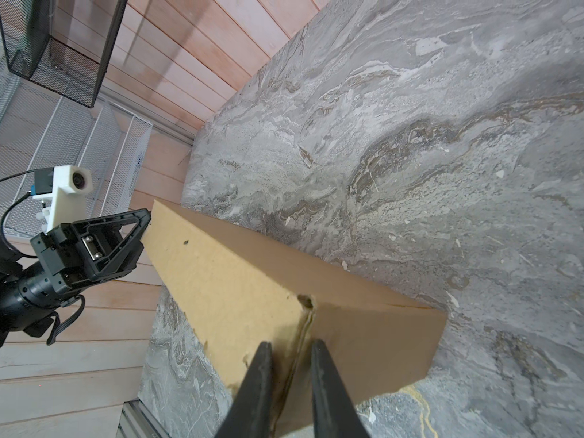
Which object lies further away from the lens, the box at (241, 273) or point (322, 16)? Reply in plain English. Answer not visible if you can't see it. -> The more distant is point (322, 16).
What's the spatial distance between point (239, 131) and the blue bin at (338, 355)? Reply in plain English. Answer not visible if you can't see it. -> not visible
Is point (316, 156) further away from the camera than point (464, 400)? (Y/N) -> Y
